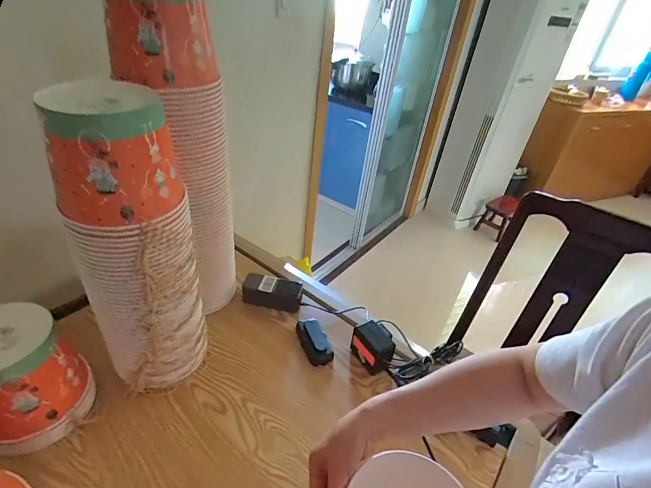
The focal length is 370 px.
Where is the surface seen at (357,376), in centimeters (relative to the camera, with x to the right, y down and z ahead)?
(6.2, 25.8, 71.3)

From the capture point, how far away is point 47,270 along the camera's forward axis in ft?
2.589

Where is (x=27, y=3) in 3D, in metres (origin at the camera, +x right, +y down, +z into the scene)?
(-0.465, -0.375, 0.585)

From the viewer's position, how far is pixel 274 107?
1646 mm

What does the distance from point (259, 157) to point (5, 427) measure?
158.6 cm

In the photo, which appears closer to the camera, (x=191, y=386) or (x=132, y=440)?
(x=132, y=440)

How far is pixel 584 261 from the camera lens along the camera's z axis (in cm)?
98.1

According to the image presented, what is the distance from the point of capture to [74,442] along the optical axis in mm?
546

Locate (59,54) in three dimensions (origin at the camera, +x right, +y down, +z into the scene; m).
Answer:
(-0.452, -0.321, 0.634)

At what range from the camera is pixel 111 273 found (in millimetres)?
501

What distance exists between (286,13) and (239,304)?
852mm

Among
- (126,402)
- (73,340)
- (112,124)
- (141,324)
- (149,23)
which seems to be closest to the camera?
(112,124)

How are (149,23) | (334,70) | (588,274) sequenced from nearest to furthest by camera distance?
(149,23) < (588,274) < (334,70)

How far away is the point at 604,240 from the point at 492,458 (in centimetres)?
64.8

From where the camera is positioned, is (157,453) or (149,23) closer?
(149,23)

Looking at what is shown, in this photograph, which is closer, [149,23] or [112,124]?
[112,124]

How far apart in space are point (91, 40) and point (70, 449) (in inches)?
25.20

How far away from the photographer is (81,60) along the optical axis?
2.083ft

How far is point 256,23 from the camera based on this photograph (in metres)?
1.290

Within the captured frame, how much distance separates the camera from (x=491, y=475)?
1.912 feet

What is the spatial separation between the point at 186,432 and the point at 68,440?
0.561 ft

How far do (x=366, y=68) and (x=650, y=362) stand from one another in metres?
2.422

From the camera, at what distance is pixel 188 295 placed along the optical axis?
591mm
